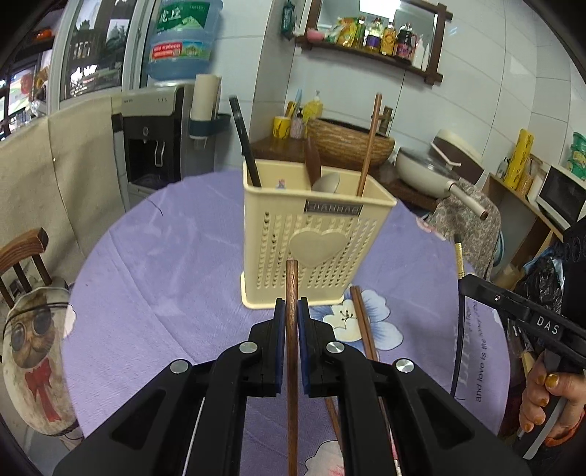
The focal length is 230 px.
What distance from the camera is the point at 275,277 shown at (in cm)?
23.3

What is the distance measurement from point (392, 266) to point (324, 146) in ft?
1.964

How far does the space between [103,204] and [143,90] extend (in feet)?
1.610

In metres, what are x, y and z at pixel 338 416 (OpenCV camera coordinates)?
(0.044, 0.165, 0.169)

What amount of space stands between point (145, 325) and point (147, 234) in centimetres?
17.2

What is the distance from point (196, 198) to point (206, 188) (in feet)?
0.163

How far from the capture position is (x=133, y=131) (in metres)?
0.621

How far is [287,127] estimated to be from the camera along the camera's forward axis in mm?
994

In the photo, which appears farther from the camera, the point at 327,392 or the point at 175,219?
the point at 175,219

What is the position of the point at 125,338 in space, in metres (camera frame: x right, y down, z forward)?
(-0.186, 0.102, 0.183)

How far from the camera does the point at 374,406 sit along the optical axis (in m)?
0.048

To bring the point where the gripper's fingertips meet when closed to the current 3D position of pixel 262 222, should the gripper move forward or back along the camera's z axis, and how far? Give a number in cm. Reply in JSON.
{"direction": "forward", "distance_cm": 5.1}

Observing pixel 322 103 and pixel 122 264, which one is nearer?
pixel 122 264

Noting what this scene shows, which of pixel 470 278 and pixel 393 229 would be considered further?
pixel 393 229

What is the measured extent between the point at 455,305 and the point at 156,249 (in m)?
0.497

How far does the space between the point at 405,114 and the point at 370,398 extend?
1.272 metres

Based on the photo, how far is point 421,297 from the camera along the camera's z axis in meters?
0.310

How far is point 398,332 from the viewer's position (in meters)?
0.259

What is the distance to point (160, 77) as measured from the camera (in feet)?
1.786

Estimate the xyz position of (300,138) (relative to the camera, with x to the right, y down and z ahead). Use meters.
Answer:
(0.039, -0.541, 1.030)

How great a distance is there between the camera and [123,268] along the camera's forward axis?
25.4 cm

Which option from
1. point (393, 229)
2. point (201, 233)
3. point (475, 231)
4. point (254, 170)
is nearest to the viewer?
point (254, 170)

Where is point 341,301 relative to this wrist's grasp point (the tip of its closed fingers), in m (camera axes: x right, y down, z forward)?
(0.064, 0.038, 0.156)

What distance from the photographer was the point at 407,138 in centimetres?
98.9

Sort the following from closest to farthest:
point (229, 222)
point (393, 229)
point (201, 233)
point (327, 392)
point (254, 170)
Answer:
point (327, 392) < point (254, 170) < point (201, 233) < point (229, 222) < point (393, 229)

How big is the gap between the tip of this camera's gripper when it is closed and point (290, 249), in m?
0.082

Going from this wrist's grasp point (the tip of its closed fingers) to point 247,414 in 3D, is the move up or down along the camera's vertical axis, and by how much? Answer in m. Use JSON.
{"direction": "down", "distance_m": 0.118}
